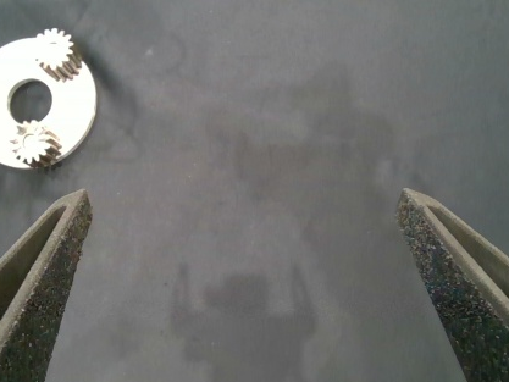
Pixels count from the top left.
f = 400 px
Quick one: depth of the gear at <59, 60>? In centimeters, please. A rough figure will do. 38
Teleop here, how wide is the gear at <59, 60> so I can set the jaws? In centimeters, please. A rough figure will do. 4
